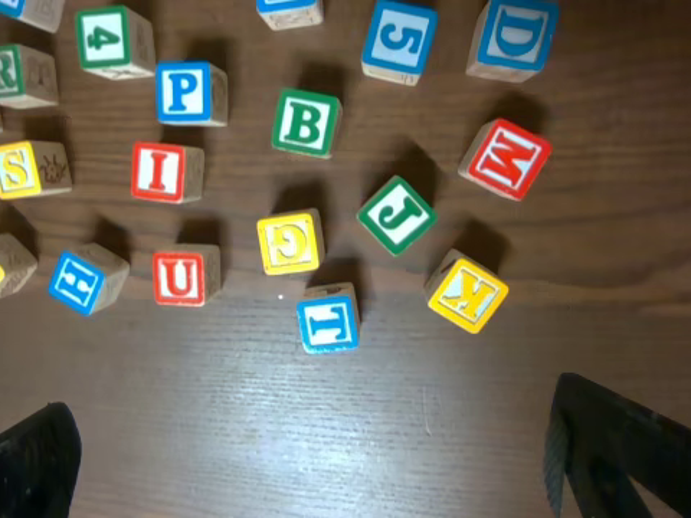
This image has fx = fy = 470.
Suppose a sheet of paper hides the photo's left half. Would most of the yellow block at x=467, y=300 be hidden?
No.
To get the green-faced cube at x=307, y=123 sliding toward the yellow block at x=467, y=300, which side of it do I hit, left or right, camera view?
Left.
With a gradient filter shading the upper part of the frame, which of the green-faced cube at x=307, y=123 or the yellow block at x=467, y=300 receives heavier shading?
The green-faced cube.
